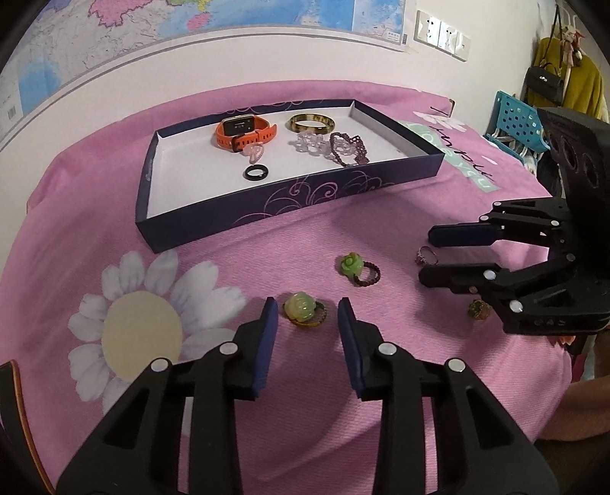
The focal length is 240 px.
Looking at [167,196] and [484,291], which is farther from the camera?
[167,196]

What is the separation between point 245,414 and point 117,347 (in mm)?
88

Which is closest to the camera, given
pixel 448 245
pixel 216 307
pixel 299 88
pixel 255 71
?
pixel 216 307

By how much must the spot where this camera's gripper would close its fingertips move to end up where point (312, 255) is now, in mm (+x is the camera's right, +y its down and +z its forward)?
(4, -29, 25)

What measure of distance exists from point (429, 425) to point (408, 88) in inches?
24.59

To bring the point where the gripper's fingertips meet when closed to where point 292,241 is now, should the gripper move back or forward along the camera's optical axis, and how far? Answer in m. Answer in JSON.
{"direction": "forward", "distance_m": 0.031}

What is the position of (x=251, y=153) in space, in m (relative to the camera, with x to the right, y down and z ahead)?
(-0.058, -0.097, 0.227)

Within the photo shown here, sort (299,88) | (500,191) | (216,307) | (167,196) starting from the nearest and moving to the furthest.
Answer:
(216,307)
(167,196)
(500,191)
(299,88)

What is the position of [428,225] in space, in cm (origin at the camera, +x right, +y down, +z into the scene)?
(10.4, -1.8, 18.2)

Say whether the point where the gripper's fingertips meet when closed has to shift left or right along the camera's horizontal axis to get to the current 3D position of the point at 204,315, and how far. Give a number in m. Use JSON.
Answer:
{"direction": "left", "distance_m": 0.058}

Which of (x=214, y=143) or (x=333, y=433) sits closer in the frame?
(x=333, y=433)

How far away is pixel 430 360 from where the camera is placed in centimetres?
11.0

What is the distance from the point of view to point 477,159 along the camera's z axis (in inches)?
11.77

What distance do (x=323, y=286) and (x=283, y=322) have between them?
33 millimetres

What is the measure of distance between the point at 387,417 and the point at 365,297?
0.091 m

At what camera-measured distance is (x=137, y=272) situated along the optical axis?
0.134m

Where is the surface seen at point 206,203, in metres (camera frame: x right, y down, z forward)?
(-0.064, -0.027, 0.140)

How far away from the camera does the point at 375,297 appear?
13.7 centimetres

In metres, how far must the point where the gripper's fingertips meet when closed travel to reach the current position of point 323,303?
0.010

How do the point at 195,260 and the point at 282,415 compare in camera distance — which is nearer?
the point at 282,415

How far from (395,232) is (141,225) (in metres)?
0.184

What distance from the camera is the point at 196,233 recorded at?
15.2 centimetres

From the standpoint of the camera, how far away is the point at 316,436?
8.4 centimetres

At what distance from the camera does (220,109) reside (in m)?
0.314

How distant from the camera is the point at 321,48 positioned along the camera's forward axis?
31.7 cm

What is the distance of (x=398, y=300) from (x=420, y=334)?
0.026 m

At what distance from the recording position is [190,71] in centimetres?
26.0
